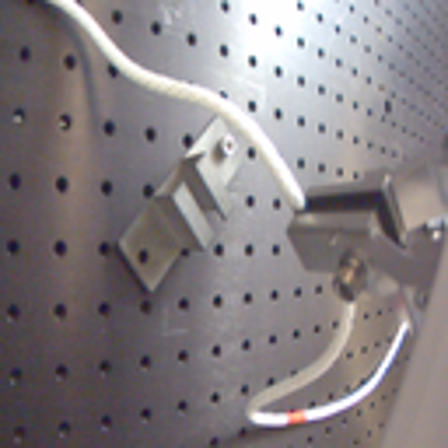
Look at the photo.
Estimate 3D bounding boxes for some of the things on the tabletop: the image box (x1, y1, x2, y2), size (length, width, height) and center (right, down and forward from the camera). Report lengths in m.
metal bracket: [119, 119, 242, 290], [0.085, 0.030, 0.028], [-0.017, -0.010, 0.201] m

